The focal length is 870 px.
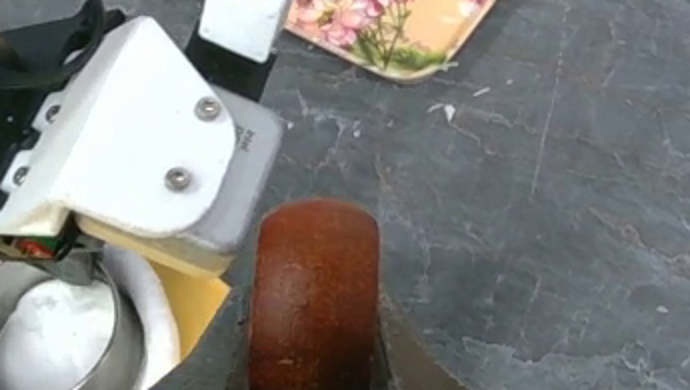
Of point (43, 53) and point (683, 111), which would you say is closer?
point (43, 53)

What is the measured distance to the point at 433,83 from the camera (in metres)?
0.395

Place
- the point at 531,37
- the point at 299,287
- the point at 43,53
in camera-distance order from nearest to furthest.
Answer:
1. the point at 299,287
2. the point at 43,53
3. the point at 531,37

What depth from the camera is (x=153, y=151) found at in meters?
0.198

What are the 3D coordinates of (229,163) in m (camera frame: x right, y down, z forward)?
(-0.027, -0.007, 0.202)

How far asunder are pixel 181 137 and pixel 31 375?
18.7 cm

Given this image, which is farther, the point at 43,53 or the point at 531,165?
the point at 531,165

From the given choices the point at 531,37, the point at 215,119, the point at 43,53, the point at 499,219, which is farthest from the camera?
the point at 531,37

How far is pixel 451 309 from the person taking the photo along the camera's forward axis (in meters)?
0.348

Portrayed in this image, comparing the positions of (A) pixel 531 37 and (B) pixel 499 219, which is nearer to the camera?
(B) pixel 499 219

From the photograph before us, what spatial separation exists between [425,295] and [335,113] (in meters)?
0.096

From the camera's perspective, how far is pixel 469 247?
0.359 meters

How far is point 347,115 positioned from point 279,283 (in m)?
0.293

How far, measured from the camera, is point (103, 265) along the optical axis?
347mm

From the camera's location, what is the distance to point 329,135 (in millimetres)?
390

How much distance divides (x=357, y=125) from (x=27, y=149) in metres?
0.186

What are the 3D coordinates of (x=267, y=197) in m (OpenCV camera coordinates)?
(-0.034, 0.001, 0.380)

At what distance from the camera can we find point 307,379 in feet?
0.340

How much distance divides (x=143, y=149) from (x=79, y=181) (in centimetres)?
1.6

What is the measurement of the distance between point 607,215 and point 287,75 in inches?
6.21

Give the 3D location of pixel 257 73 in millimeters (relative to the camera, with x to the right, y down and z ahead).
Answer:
(-22, -30, 213)

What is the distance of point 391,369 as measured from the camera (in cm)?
10.2

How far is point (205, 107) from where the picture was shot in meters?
0.204
